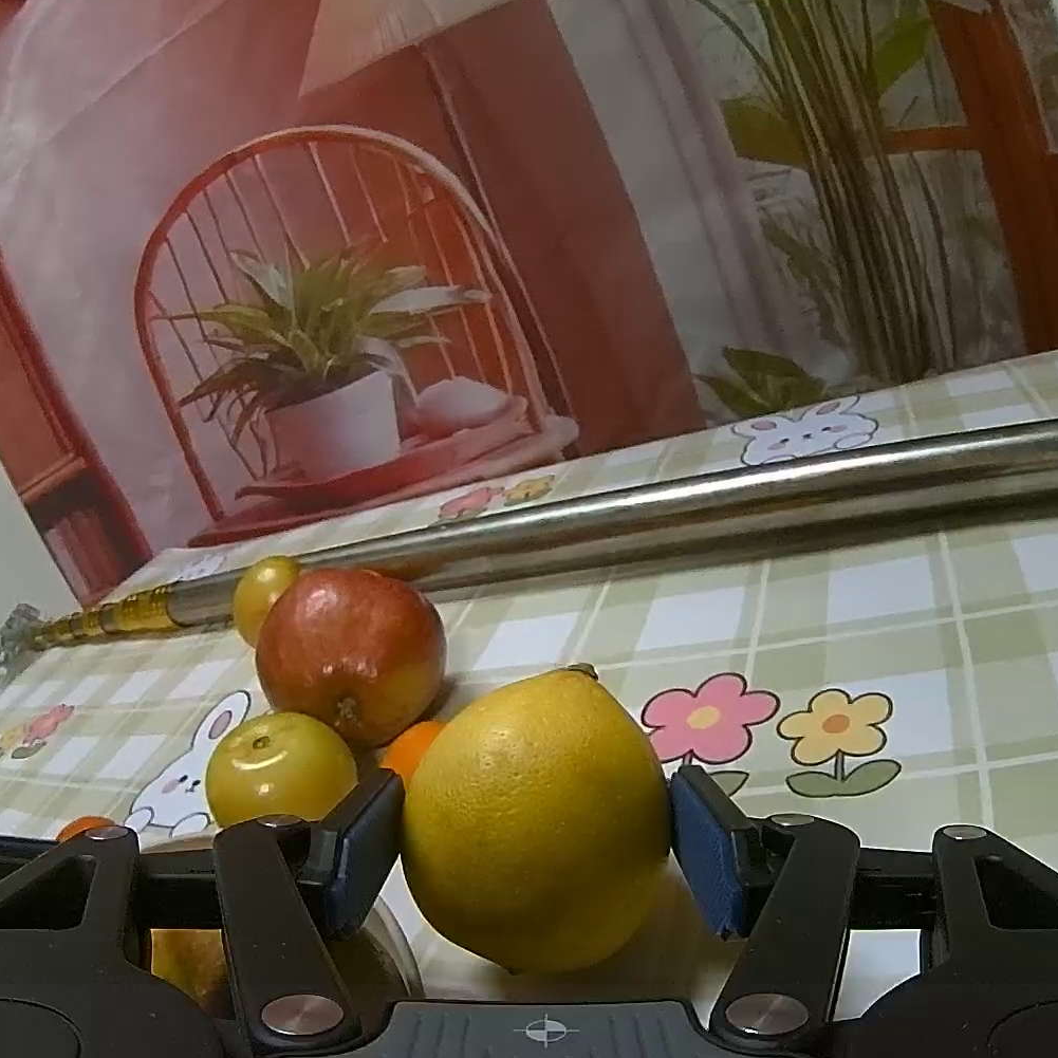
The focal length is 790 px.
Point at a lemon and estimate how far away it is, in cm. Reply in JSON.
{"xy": [534, 811], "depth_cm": 12.3}
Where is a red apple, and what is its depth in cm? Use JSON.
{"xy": [352, 644], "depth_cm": 25.0}
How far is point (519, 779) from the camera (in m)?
0.125
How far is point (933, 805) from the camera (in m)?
0.162
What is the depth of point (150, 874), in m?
0.084
